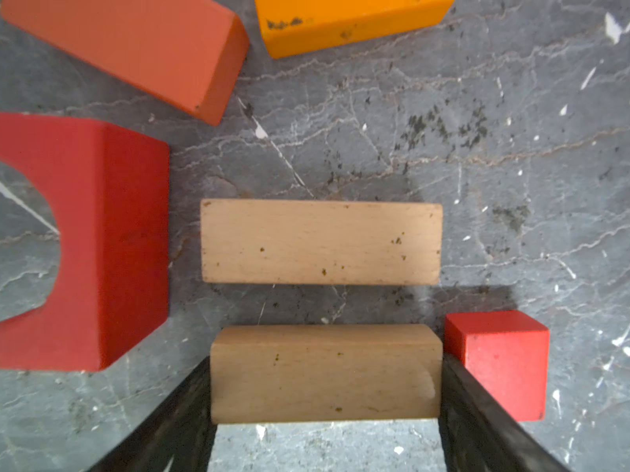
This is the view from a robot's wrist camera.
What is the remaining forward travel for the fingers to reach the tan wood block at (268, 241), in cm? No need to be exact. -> Approx. 1 cm.
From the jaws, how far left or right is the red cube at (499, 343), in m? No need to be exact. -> Right 0.06 m.
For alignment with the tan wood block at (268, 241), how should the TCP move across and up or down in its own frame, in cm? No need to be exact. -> Left 2 cm, then up 5 cm.
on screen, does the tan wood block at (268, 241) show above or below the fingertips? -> Above.
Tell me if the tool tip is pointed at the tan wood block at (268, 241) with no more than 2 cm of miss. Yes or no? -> No.
